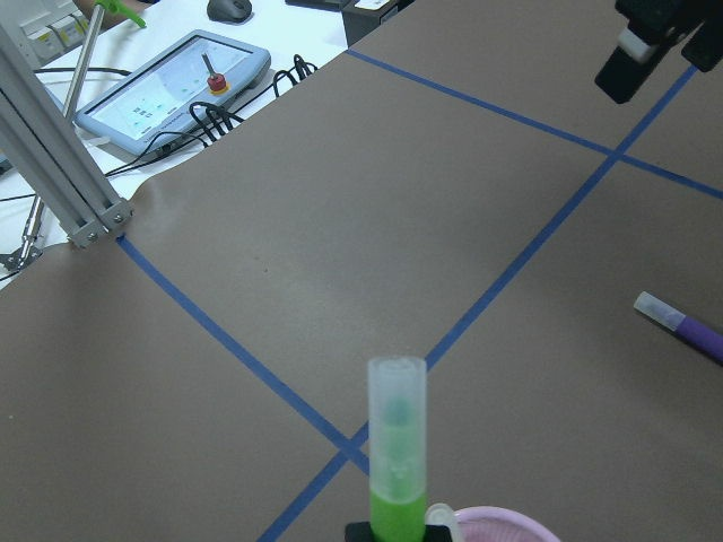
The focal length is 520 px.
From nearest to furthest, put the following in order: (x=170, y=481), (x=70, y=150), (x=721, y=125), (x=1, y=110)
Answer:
1. (x=170, y=481)
2. (x=1, y=110)
3. (x=70, y=150)
4. (x=721, y=125)

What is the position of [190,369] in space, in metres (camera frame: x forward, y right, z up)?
(0.458, -0.149, -0.084)

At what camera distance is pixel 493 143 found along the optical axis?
1.894 ft

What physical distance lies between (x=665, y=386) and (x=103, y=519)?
0.43m

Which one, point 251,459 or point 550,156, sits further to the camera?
point 550,156

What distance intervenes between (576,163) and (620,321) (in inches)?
7.54

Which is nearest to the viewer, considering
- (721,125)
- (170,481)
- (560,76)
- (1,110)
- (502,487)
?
(502,487)

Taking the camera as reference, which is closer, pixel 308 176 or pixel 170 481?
pixel 170 481

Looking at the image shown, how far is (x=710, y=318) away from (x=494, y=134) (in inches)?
11.30

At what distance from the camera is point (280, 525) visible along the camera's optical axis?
0.37 m

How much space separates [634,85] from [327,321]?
0.964 ft

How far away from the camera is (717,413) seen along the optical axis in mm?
369

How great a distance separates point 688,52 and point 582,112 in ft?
0.92

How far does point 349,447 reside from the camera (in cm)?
39.5

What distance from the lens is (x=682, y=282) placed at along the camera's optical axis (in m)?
0.44

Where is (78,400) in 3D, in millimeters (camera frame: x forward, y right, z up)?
(456, -246, -111)

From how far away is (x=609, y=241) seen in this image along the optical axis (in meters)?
0.47

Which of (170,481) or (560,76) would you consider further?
(560,76)

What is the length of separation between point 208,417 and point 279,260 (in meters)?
0.17

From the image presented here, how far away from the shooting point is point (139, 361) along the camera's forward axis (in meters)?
0.47

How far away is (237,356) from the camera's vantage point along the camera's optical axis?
0.46 meters

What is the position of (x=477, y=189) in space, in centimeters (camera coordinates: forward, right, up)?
(53.9, 11.9, 8.7)

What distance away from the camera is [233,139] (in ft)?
2.14
